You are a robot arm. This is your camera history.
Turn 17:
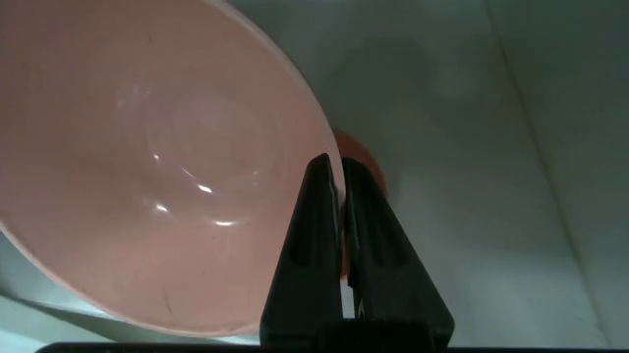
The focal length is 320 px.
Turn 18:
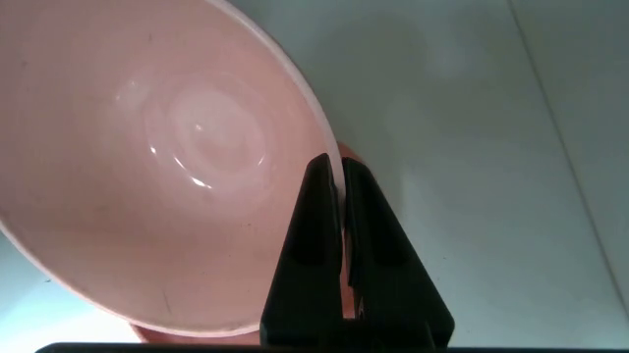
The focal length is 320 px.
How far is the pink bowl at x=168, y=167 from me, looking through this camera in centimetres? It's 17.4 cm away.
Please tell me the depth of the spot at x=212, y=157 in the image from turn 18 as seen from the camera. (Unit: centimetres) Roughly 17.0 cm from the viewpoint.
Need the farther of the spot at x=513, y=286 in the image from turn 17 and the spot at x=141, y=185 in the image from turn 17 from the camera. That would be the spot at x=513, y=286 in the image from turn 17.
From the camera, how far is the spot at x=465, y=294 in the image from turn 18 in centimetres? It's roughly 20.9 cm from the lens.
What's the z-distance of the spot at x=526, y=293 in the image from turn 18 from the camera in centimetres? Its depth is about 20.6 cm.
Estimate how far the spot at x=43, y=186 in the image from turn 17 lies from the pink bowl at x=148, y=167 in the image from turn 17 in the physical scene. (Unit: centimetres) Roughly 4.4 cm in a straight line.
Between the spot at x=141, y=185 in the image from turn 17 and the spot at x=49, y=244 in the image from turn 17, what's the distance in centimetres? Best guess: 4.7 cm.
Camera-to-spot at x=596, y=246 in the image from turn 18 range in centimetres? Approximately 21.5 cm.
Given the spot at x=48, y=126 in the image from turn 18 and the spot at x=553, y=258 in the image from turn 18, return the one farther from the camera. The spot at x=553, y=258 in the image from turn 18 lies farther out.
